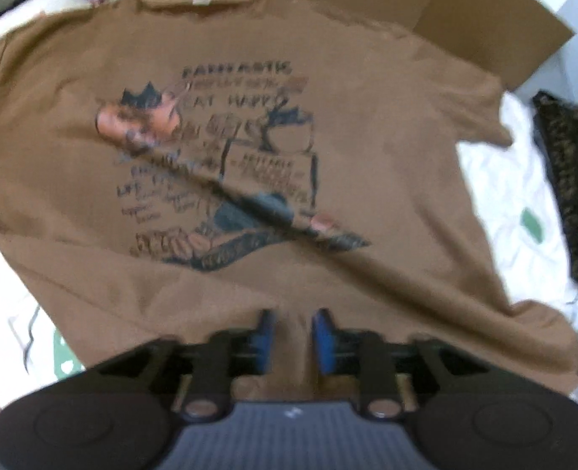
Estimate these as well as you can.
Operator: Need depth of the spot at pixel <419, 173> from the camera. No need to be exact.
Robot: 28 centimetres
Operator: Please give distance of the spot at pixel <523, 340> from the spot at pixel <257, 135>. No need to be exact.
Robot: 31 centimetres
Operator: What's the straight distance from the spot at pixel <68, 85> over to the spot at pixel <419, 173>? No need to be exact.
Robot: 38 centimetres
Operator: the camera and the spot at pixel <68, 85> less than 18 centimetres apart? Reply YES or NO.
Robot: NO
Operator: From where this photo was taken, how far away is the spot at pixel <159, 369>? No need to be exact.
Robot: 7 centimetres
